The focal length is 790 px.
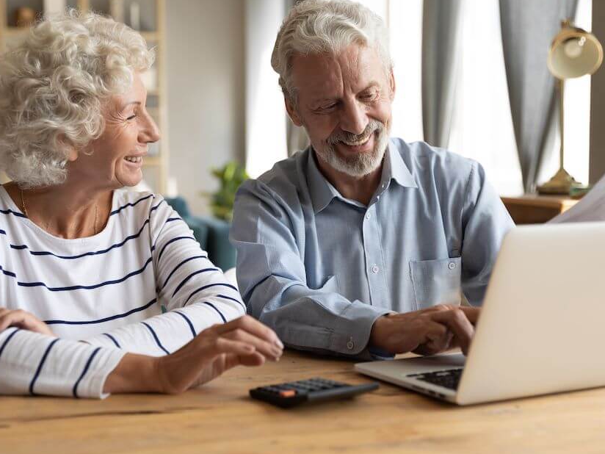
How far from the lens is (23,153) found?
1.56 metres

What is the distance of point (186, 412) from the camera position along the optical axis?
1040mm

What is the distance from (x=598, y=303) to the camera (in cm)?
104

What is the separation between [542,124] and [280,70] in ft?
7.08

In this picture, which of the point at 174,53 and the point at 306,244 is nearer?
the point at 306,244

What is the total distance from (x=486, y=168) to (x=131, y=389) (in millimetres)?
3505

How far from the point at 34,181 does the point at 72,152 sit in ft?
0.31

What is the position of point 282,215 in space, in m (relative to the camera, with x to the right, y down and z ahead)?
(-0.04, -0.02, 1.70)

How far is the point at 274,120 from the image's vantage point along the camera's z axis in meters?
7.43

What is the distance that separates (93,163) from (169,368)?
623 millimetres

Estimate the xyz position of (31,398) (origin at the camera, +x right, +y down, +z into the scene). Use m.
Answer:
(-0.38, 0.24, 1.12)

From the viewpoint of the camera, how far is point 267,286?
1562 millimetres

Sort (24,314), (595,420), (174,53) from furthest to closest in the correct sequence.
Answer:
1. (174,53)
2. (24,314)
3. (595,420)

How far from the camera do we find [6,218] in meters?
1.55

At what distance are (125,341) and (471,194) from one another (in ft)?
2.93

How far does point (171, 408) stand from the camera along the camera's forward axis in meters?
1.06

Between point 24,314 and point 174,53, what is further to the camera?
point 174,53

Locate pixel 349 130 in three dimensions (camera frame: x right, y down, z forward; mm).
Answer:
(101, -208, 1705)

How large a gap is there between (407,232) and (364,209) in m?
0.11

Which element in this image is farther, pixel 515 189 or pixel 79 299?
pixel 515 189

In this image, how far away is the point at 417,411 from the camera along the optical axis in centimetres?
104

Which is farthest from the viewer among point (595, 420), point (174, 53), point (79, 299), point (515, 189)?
point (174, 53)

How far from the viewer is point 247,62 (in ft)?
25.6
